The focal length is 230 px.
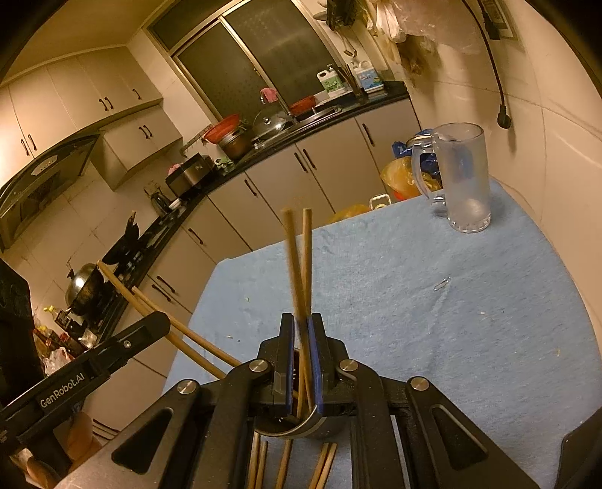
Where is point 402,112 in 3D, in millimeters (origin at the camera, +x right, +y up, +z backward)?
(565, 784, -949)

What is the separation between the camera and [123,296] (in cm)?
79.7

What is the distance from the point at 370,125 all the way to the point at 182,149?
63.80 inches

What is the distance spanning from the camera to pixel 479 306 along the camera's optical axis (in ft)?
0.67

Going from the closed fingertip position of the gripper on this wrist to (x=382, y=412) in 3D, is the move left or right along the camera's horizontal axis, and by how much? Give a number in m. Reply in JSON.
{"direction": "right", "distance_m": 0.024}

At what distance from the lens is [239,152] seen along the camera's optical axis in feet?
5.14

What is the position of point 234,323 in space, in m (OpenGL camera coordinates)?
(-0.114, -0.118, -0.404)

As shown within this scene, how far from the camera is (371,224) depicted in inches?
15.91

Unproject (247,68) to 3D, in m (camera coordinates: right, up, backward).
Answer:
(-0.390, 1.503, -1.313)

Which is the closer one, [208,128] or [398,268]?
[398,268]

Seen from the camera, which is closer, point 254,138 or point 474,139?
point 474,139

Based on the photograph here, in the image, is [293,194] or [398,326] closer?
[398,326]

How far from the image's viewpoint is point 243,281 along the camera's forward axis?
1.592 feet

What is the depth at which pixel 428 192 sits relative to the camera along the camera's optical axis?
312mm

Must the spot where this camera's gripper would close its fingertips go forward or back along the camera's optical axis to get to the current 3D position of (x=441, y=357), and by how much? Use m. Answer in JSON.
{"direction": "forward", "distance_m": 0.066}

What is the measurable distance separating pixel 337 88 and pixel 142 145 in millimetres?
1486

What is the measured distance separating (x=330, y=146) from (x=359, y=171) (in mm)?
225

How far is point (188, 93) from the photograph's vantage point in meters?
1.39

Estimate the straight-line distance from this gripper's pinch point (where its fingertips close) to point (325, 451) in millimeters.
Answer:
175

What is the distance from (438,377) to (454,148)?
26.2cm

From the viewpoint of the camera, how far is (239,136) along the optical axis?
149.8cm

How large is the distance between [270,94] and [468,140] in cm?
145.2

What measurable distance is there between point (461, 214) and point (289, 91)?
1743mm

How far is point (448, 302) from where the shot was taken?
0.23 metres

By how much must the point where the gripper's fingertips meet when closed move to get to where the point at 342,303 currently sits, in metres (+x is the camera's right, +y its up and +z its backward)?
(0.064, -0.026, -0.191)

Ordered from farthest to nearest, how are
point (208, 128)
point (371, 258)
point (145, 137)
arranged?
point (208, 128) → point (145, 137) → point (371, 258)

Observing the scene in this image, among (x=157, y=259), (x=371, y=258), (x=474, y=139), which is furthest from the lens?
(x=157, y=259)
